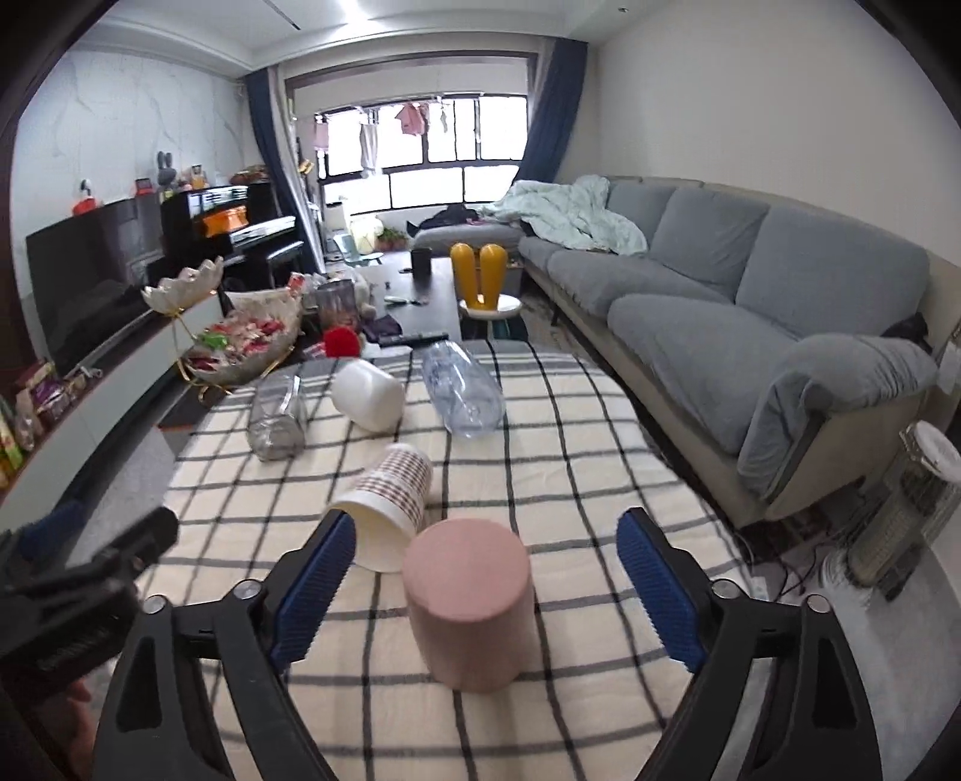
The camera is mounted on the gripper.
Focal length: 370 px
Q: If pixel size alone were used to judge real size, would that method overestimate or underestimate the white cup near (370,397) relative to the checked paper cup near (385,511)?
A: underestimate
Q: If the items were listed from top to bottom as they appear in the image, would the white cup near (370,397) come after the pink cup near (469,607)?
A: no
